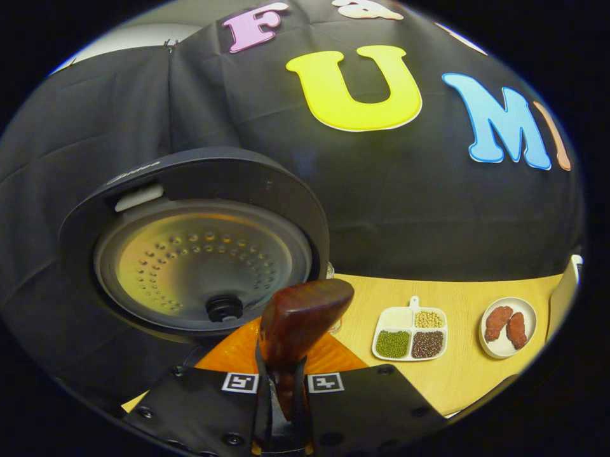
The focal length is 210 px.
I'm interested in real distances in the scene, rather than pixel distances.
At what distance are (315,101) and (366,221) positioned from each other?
37.0 cm

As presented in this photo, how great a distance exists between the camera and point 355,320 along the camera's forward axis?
1.357ft

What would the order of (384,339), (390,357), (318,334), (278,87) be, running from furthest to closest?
1. (278,87)
2. (384,339)
3. (390,357)
4. (318,334)

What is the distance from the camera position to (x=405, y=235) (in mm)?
495

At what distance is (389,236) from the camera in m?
0.513

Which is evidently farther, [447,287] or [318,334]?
[447,287]

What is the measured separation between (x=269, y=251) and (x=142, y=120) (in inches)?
31.43

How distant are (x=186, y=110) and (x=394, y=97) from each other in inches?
24.78

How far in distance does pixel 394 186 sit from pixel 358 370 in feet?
1.555

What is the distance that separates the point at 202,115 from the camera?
1.613 ft

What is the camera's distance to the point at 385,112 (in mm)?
374

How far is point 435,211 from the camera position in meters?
0.439

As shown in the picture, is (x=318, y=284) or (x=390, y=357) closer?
(x=318, y=284)

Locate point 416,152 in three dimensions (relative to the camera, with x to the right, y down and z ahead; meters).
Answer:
(0.269, -0.204, 0.399)

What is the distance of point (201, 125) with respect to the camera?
505 millimetres

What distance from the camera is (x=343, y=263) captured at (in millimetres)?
596

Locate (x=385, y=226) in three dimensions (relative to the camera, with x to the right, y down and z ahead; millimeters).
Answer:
(211, -6, 506)
